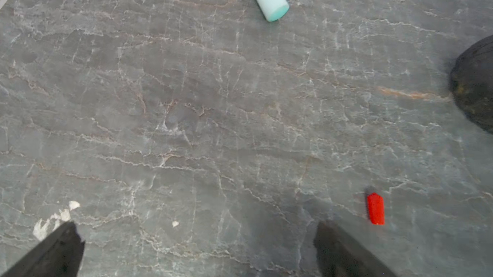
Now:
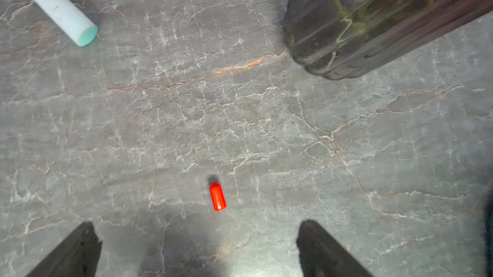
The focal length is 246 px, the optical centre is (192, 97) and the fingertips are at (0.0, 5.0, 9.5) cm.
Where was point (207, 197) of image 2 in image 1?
[358, 207]
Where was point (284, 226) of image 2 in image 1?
out of view
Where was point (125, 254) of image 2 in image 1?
[259, 234]
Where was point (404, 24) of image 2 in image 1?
out of view
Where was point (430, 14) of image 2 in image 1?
out of view
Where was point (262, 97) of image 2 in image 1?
[424, 129]
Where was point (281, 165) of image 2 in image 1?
[441, 205]
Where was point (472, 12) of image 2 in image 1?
out of view
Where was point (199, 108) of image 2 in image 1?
[362, 115]
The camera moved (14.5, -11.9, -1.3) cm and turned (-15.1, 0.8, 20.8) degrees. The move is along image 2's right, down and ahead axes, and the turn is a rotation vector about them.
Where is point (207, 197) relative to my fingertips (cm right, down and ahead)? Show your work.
In image 1: (358, 207)
Lens distortion: small
With the camera's turn undone = (358, 207) rotated by (15.1, -0.8, -20.8) degrees = (361, 77)
Shift in x = 361 - 207 = 154 px
Pixels from centre = 361 - 192 = 169 px
Depth = (focal length * move right - pixels from centre * move ahead) / shift = (246 * 14.5 - 169 * (-1.3)) / 154 = (3567 - (-219.7)) / 154 = 3786.7 / 154 = 24.6 cm
Right of the camera ~ 1.4 cm
Down from the camera ~ 9.3 cm
From the fingertips = (right, down, depth) - fingertips = (1.4, 9.3, 24.6) - (0.0, 5.0, 9.5) = (1.4, 4.3, 15.1) cm
If I closed now, would that point be between the fingertips? no
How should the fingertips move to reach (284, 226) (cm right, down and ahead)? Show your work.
In image 1: out of view, so can't triangulate
Depth ~ 24.6 cm
Right of the camera ~ 9.2 cm
Down from the camera ~ 12.1 cm
From the fingertips = (right, down, depth) - fingertips = (9.2, 12.1, 24.6) - (0.0, 5.0, 9.5) = (9.2, 7.1, 15.1) cm
If I closed now, would that point be between the fingertips? no
